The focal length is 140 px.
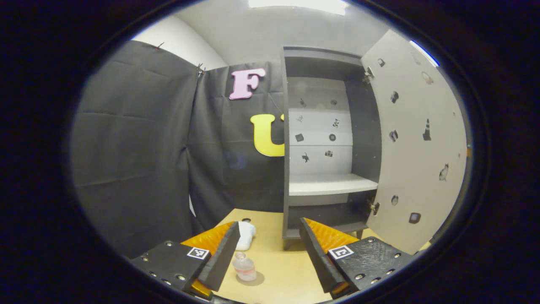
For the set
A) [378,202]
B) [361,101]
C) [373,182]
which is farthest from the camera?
[361,101]

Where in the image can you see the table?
[278,270]

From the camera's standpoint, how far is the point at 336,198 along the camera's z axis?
0.674 meters

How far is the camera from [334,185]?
1.496 ft

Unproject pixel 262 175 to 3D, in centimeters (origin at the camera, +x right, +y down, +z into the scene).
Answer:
(-4.5, 15.5, 89.9)

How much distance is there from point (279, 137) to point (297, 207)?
509mm

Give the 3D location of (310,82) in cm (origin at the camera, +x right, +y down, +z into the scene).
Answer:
(24.4, -48.6, 66.1)

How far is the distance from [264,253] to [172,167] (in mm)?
831

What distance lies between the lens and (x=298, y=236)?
419 mm

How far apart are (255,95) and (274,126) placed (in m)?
0.316

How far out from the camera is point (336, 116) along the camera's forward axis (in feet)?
2.164

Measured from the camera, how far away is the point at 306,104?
0.678 metres

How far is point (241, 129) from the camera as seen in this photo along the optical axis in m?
0.912

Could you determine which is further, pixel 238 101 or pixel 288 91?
pixel 238 101

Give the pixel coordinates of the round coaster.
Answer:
(254,278)

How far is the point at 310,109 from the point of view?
67.7 centimetres

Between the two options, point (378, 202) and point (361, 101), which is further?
point (361, 101)

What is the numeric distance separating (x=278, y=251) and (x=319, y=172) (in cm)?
50.4

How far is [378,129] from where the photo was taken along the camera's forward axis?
39.0 cm

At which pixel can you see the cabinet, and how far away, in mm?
[327,139], 674 mm
